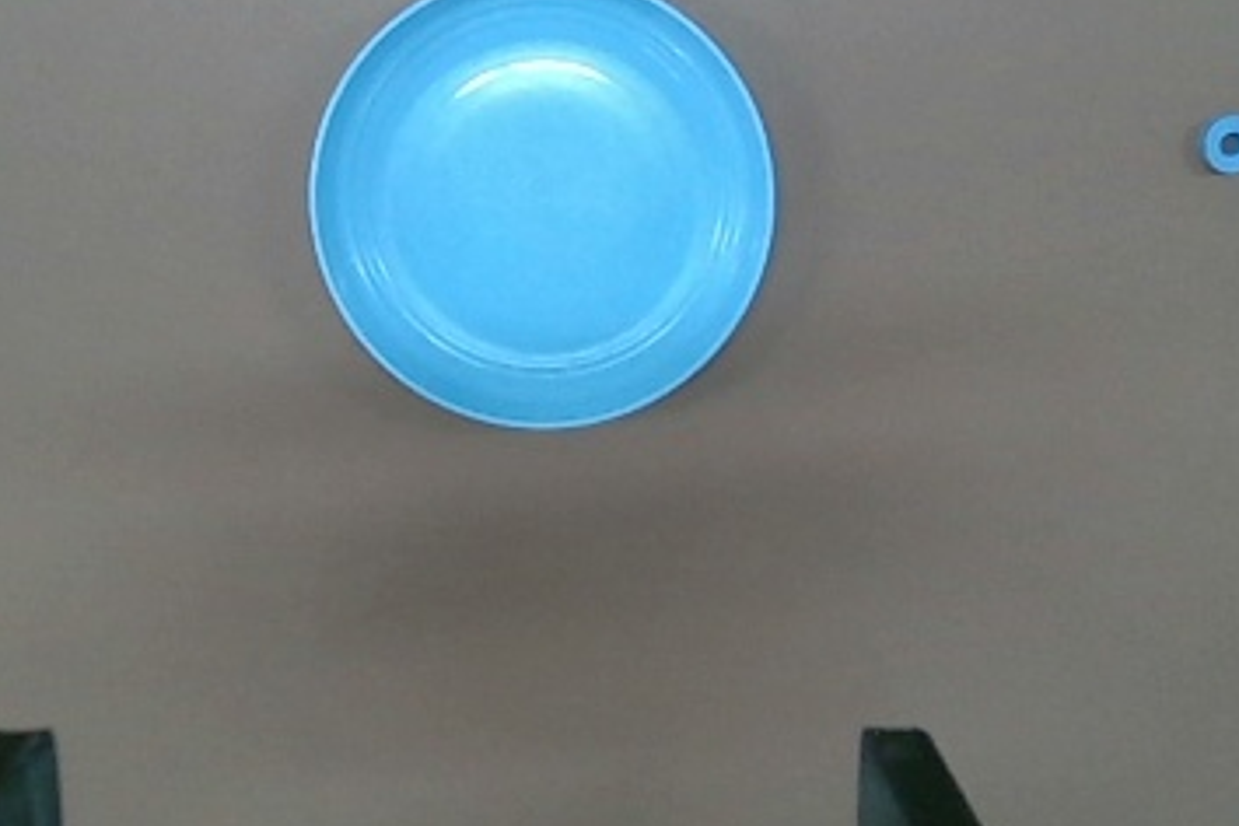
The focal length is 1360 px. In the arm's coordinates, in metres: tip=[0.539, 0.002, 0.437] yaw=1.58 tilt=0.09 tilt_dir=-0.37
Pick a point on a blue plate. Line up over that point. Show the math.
Blue plate: at (544, 162)
Where the gripper would land: (561, 214)
Error right in the image ≈ -0.007 m
Error up in the image ≈ 0.022 m
Image right, in the arm's axes = (cos(yaw), sin(yaw)) = (cos(1.58), sin(1.58)) = (-0.009, 1.000)
Image up, in the arm's axes = (-sin(yaw), cos(yaw)) = (-1.000, -0.009)
Move = error right × image right + error up × image up = -0.007 × (-0.009, 1.000) + 0.022 × (-1.000, -0.009) = (-0.022, -0.007) m
New position = tip + move = (0.539, 0.002) + (-0.022, -0.007) = (0.517, -0.005) m
Distance to move = √((-0.022)² + (-0.007)²) = 0.023 m
Lined up before moving (within 0.02 m)? 0.023 ≥ 0.02, so no
